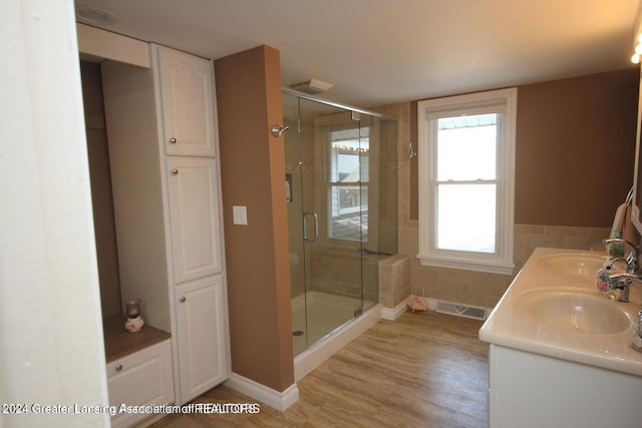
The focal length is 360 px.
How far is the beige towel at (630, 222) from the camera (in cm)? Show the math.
Edges: (632, 203), (632, 242)
Real size ≈ 25.8 cm
Apparent size = 242 − 203 = 39 px
Depth = focal length × real size ÷ apparent size = 360 × 25.8 ÷ 39 = 238.2 cm
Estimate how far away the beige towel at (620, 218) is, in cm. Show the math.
Edges: (624, 202), (615, 238)
Real size ≈ 25.3 cm
Apparent size = √((624 − 615)² + (238 − 202)²) = 37 px
Depth = focal length × real size ÷ apparent size = 360 × 25.3 ÷ 37 = 246.2 cm
